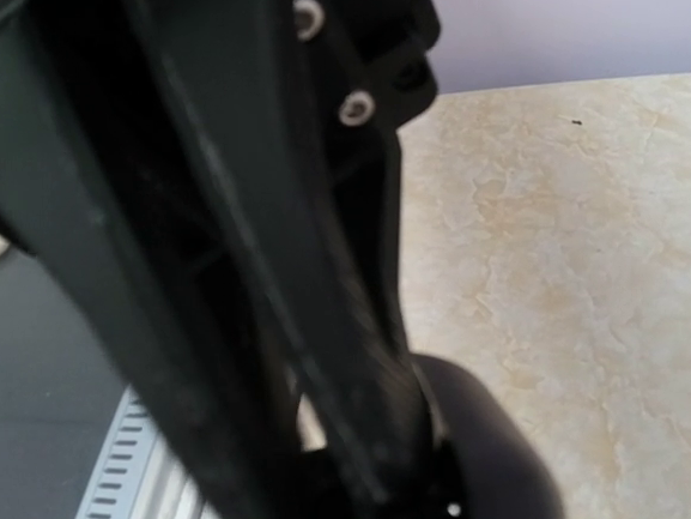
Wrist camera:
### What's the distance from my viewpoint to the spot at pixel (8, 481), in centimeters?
38.0cm

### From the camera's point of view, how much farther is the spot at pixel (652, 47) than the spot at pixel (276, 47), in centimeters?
57.0cm

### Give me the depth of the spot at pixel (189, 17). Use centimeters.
6.4cm

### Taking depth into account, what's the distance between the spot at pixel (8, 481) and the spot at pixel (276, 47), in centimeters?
42.8cm

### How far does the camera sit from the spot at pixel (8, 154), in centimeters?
6.6cm

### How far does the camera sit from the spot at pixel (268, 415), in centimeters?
6.7cm

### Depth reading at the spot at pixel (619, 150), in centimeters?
51.6cm

